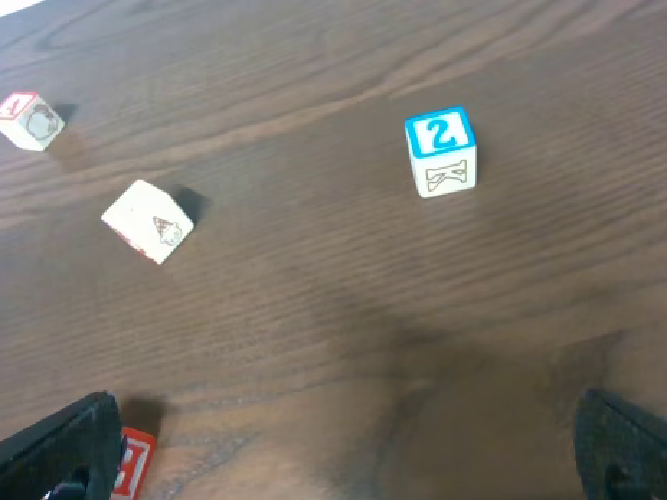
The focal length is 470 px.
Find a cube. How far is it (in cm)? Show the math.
Pixel: (440, 136)
Opposite edges: (433, 113), (452, 191)
Size in the image = sqrt((452 - 433)^2 + (191 - 113)^2) = 80 px
Actual size: about 4.0 cm
Depth = focal length * actual size / size in the image = 470 * 4.0 / 80 = 23.5 cm
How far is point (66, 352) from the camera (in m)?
0.244
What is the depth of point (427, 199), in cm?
24.2
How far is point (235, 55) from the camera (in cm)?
35.9
